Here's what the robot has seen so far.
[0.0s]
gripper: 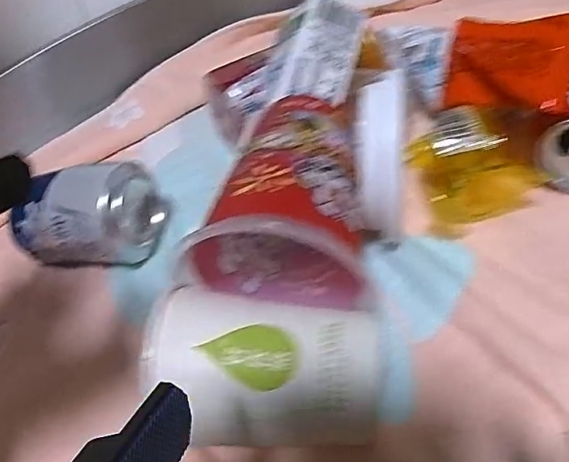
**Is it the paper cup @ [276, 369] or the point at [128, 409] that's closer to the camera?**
The paper cup @ [276, 369] is nearer.

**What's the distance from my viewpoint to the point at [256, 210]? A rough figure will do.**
It's about 19 centimeters away.

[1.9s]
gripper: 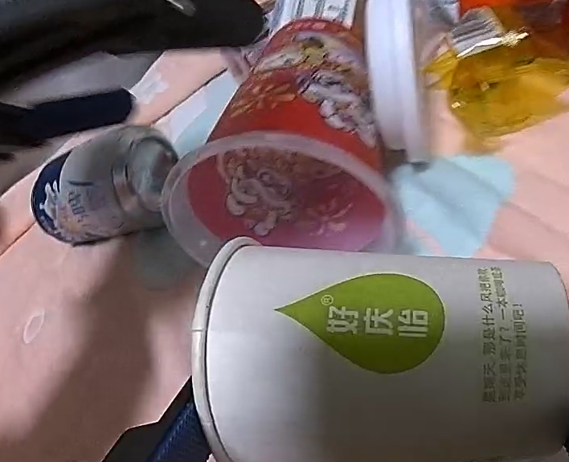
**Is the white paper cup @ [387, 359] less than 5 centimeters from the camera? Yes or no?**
no

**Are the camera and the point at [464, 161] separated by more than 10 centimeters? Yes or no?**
yes

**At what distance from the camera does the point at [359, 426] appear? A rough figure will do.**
Approximately 9 centimeters.

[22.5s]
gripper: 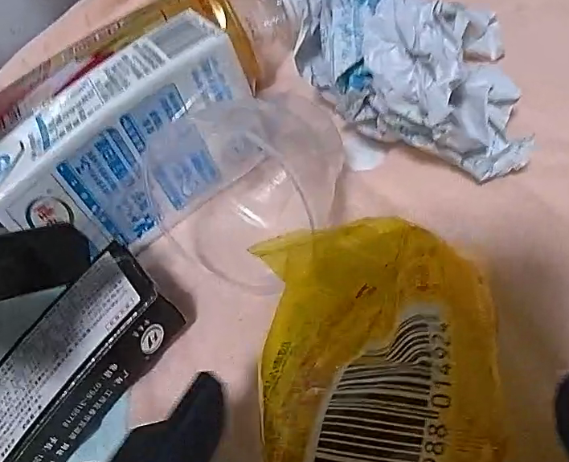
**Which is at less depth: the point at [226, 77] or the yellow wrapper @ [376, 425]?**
The yellow wrapper @ [376, 425] is nearer.

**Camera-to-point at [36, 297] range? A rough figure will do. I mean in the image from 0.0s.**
Depth: 33 centimeters.

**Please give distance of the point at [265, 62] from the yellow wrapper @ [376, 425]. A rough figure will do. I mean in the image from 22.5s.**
About 20 centimeters, straight-line.

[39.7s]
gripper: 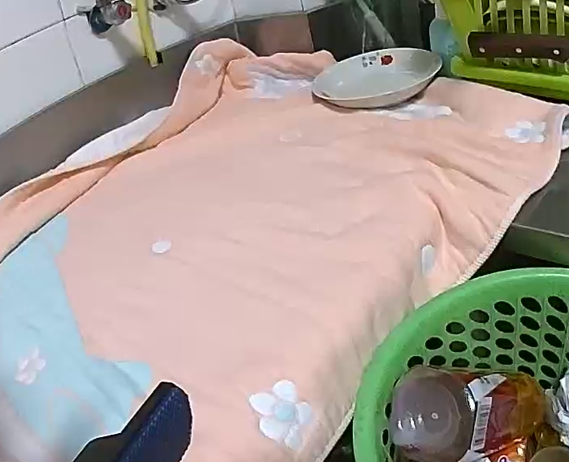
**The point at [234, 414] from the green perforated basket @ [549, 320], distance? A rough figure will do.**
Around 27 centimeters, point to point.

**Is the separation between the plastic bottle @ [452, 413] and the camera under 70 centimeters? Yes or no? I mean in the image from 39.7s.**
yes

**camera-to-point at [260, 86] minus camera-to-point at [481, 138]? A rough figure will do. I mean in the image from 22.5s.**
The point at [260, 86] sits 10 centimeters further back.

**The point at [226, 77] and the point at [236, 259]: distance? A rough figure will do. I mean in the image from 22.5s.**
Around 7 centimeters, point to point.

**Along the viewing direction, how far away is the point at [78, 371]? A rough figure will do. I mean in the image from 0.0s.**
About 27 centimeters from the camera.

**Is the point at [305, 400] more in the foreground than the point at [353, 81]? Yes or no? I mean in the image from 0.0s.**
yes

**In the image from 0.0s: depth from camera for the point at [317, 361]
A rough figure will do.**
It's 17 centimeters away.

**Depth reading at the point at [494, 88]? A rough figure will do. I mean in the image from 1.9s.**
21 centimeters or so.

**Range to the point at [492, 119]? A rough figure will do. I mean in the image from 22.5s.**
16 centimeters.

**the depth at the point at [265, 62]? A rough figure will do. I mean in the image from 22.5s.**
Approximately 24 centimeters.

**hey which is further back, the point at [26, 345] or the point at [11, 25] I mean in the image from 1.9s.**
The point at [26, 345] is more distant.

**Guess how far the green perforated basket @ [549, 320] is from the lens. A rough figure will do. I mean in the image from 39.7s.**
Close to 37 centimeters.

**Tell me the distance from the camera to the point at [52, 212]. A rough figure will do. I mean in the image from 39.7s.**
I'd say 60 centimeters.

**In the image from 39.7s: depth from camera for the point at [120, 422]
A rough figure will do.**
About 30 centimeters from the camera.

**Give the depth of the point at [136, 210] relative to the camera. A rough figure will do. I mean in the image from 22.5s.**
Depth: 19 centimeters.

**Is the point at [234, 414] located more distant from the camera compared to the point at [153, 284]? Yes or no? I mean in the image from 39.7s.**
no

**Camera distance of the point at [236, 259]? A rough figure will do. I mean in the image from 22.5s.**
It's 18 centimeters away.

